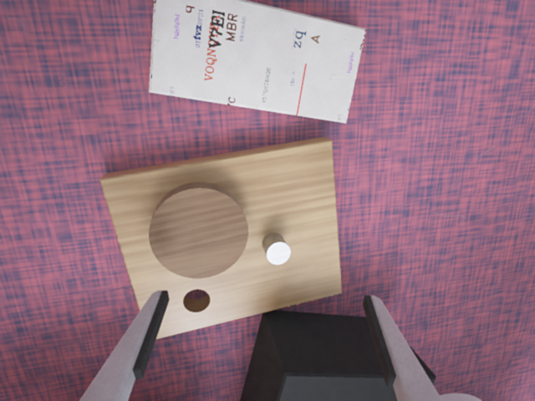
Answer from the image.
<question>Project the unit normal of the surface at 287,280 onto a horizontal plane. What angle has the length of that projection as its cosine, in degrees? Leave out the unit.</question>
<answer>90</answer>
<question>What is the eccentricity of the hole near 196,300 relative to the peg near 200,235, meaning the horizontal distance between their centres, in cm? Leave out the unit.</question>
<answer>3.3</answer>
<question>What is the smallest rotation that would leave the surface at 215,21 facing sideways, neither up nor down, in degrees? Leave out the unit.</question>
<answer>90</answer>
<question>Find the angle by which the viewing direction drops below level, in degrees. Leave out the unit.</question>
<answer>69</answer>
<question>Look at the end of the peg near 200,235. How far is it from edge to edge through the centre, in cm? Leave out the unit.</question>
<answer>3.5</answer>
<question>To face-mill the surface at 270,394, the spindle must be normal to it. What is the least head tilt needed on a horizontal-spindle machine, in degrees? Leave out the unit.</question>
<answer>0</answer>
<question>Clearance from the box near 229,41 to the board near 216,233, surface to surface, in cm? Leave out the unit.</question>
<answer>0.7</answer>
